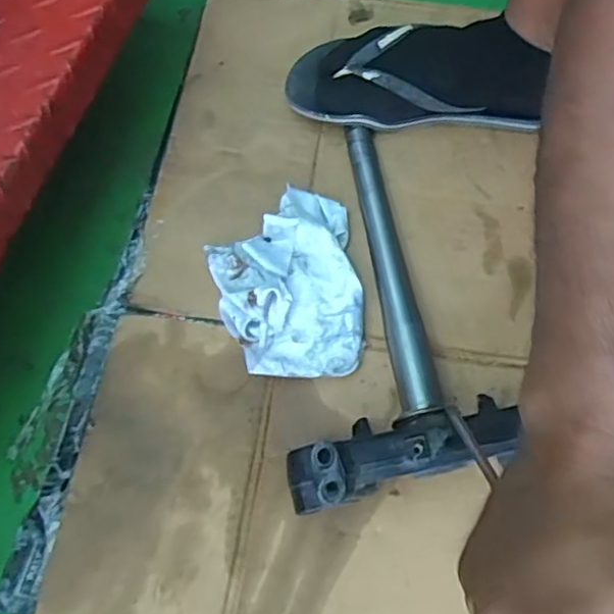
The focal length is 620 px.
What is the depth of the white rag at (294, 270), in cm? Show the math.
Opposite edges: (287, 186), (286, 378)
Actual size ≈ 16.0 cm
Size in pixels = √((287 − 286)² + (378 − 186)²) = 192 px
Distance = focal length × actual size ÷ size in pixels = 620 × 16.0 ÷ 192 = 51.7 cm
